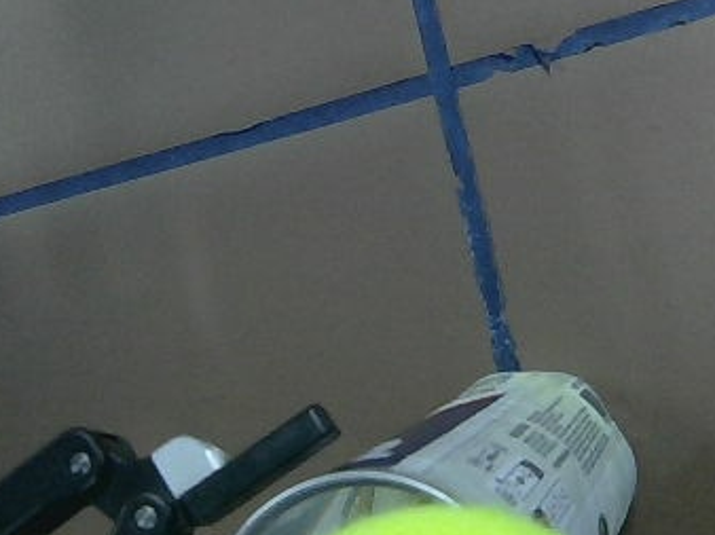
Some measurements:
From where the picture was taken, the spot at pixel [422, 87] is about 16.5 in away.
From where the picture was taken, the spot at pixel [142, 377] is about 18.5 in away.
From where the picture was taken, the spot at pixel [648, 163] is about 15.3 in away.
From where the picture was taken, the spot at pixel [309, 311] is about 17.3 in away.
From where the picture was taken, the spot at pixel [599, 259] is about 15.6 in away.
